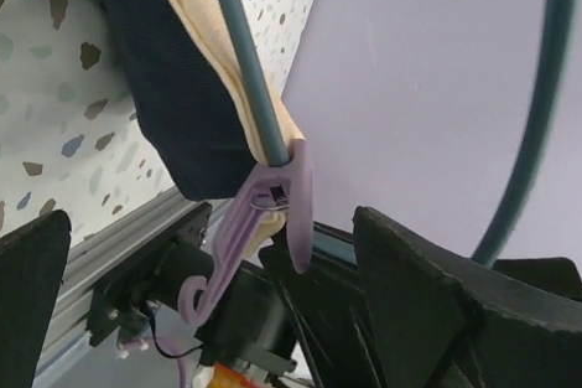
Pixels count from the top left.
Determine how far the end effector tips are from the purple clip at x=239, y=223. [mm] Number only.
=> 29
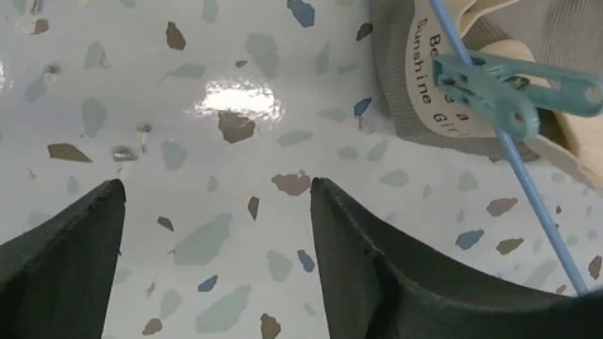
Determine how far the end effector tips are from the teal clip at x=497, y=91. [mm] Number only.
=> 95
